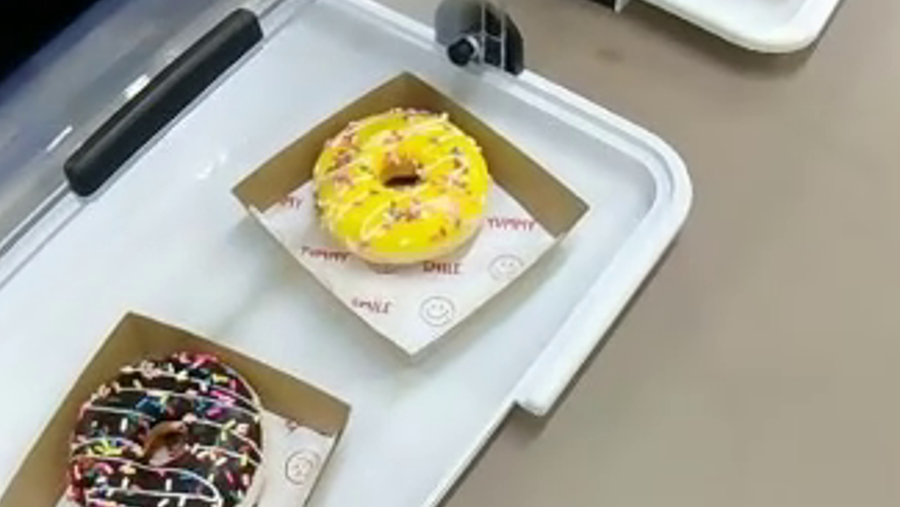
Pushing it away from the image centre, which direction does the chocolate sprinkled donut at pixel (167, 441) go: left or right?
left
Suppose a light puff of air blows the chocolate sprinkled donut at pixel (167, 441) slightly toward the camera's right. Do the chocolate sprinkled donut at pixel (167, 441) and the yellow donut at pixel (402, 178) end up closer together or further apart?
closer together
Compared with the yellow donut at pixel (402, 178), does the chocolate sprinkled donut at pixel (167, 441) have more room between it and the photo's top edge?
yes
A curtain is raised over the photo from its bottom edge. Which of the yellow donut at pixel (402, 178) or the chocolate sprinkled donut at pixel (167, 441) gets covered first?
the chocolate sprinkled donut
